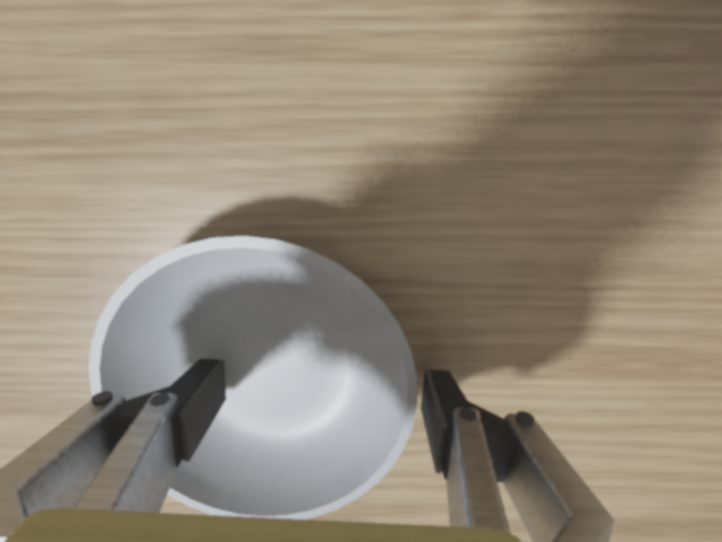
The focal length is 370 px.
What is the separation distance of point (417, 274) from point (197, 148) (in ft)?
0.258

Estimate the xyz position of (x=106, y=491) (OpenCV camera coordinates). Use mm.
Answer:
(-48, 41, 69)

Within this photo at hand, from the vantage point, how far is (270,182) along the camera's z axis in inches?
4.47

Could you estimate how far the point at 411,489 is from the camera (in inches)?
5.75

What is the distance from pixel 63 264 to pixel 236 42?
0.090 meters

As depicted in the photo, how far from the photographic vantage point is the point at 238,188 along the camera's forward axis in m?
0.114

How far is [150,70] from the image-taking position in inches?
4.14

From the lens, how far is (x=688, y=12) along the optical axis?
100mm

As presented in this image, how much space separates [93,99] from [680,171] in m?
0.176

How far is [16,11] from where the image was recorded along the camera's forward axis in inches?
4.00

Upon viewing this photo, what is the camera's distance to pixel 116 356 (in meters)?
0.112

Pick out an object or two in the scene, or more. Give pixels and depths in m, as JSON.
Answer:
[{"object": "bowl", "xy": [282, 373], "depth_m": 0.127}]

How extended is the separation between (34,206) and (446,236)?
131mm

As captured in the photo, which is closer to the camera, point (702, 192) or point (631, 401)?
point (702, 192)

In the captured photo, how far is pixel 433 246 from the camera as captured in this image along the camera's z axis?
0.119 m

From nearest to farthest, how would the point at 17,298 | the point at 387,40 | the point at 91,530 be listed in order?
the point at 91,530
the point at 387,40
the point at 17,298

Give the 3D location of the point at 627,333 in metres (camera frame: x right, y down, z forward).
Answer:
(0.092, 0.021, 0.126)
